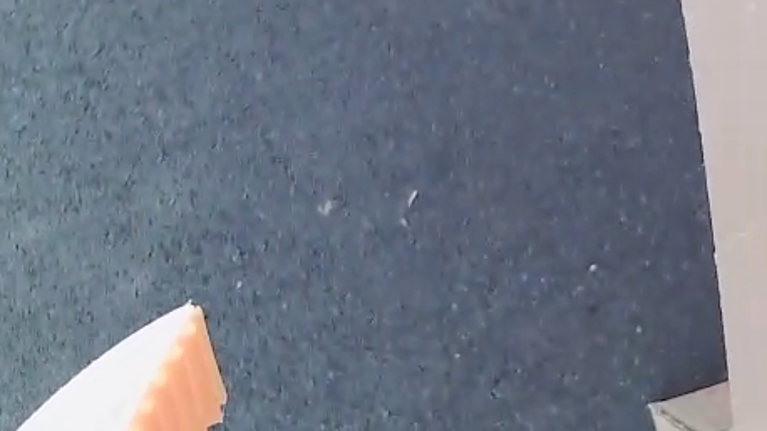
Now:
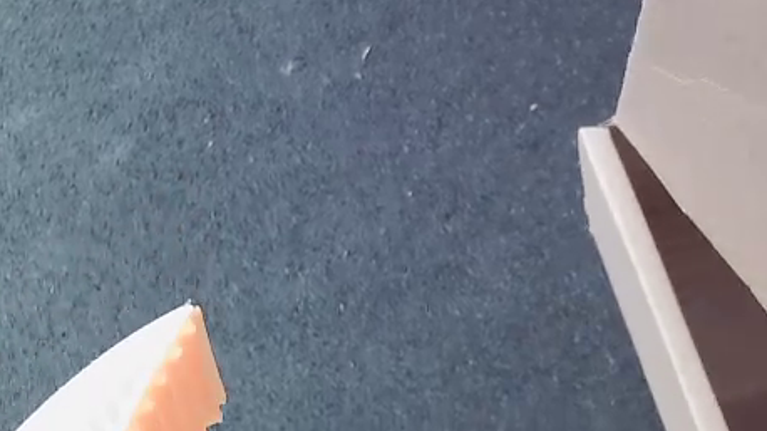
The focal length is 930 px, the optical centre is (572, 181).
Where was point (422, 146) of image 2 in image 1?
[473, 305]
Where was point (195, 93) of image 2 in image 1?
[222, 225]
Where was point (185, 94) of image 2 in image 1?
[210, 226]
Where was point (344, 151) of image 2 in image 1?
[387, 305]
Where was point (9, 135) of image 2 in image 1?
[17, 247]
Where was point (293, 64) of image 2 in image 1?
[332, 204]
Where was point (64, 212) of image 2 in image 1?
[79, 338]
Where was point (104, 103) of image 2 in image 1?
[122, 225]
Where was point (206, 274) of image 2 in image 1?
[236, 422]
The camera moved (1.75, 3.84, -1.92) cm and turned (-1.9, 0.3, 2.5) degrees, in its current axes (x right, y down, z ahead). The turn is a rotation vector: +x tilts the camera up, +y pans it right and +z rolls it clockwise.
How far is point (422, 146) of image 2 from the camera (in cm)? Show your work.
Same point in image 1: (473, 305)
Lens distortion: small
With the camera's turn undone = (473, 305) rotated by (1.9, -0.3, -2.5) degrees = (473, 278)
Shift in y = 278 − 146 = 132 px
Pixels from centre = 278 − 181 = 97 px
Depth = (focal length × move down − pixels from centre × move ahead) ÷ shift = (930 × 3.84 − 97 × (-1.92)) ÷ 132 = (3571.2 − (-186.24)) ÷ 132 = 3757.44 ÷ 132 = 28.5 cm
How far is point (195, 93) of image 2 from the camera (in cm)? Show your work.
Same point in image 1: (222, 225)
Lens distortion: too large to triangulate
Estimated depth ≈ 28.2 cm
